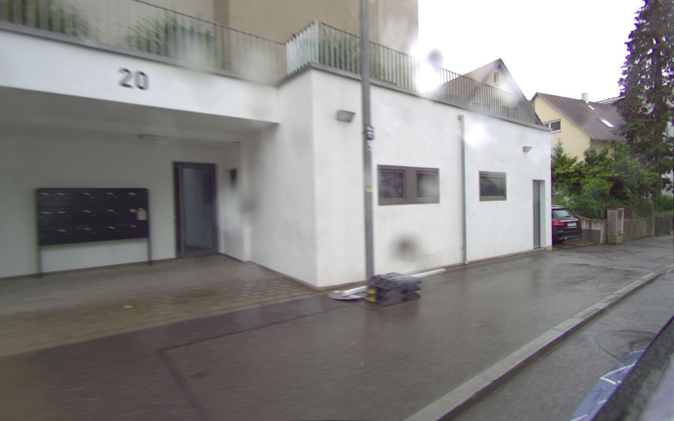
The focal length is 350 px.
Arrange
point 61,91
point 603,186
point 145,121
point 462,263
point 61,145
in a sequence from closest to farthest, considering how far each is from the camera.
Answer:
point 61,91, point 145,121, point 61,145, point 462,263, point 603,186

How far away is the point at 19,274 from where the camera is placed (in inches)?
241

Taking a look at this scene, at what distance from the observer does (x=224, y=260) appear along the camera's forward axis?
301 inches

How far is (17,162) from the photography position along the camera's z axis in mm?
6107

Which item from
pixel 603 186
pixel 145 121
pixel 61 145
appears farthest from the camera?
pixel 603 186

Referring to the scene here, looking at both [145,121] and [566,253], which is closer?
[145,121]

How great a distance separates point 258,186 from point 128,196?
257 centimetres

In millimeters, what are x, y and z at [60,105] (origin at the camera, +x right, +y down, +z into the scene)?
(-3799, -1360, 4863)

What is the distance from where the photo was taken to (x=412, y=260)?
6963 mm

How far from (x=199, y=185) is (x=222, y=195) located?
2.13m

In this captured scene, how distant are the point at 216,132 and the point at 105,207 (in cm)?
252

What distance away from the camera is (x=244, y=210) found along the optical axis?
7.39m

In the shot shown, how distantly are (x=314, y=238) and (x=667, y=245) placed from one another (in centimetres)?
1446

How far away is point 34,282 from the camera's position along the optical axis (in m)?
5.85

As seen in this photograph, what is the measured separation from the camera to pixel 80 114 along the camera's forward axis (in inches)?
210

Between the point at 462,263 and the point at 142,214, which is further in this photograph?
the point at 462,263

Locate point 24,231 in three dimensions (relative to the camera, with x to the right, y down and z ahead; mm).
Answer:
(-5450, 432, 6160)

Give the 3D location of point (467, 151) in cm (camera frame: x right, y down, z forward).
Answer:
(319, -125, 826)

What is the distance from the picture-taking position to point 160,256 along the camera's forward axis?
753cm

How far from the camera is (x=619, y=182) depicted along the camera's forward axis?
48.6 ft

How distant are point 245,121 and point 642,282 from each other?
7874 millimetres

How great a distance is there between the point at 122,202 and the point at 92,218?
57 centimetres

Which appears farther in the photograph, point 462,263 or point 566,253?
point 566,253
